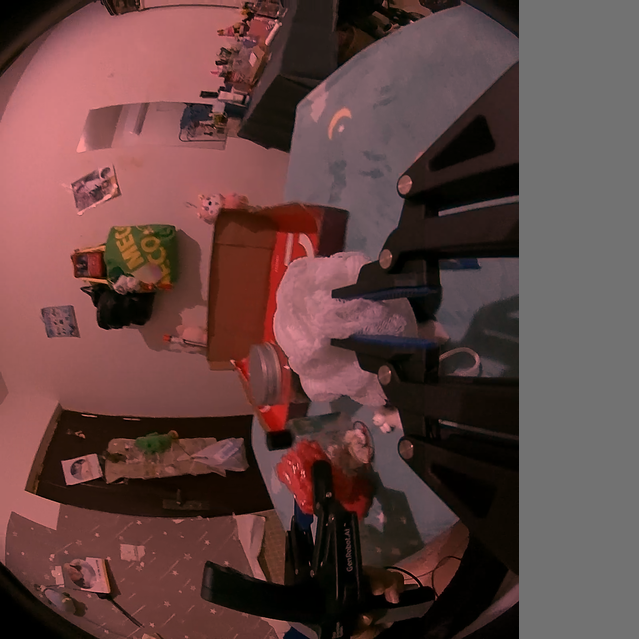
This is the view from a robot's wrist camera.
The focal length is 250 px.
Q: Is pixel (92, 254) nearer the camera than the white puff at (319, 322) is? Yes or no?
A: no
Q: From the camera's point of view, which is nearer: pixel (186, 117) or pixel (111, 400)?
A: pixel (186, 117)
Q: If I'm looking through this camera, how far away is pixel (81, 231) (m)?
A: 0.952m
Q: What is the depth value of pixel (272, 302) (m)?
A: 0.536m
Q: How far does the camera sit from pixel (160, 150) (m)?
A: 0.949m
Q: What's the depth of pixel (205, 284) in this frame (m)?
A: 1.316m
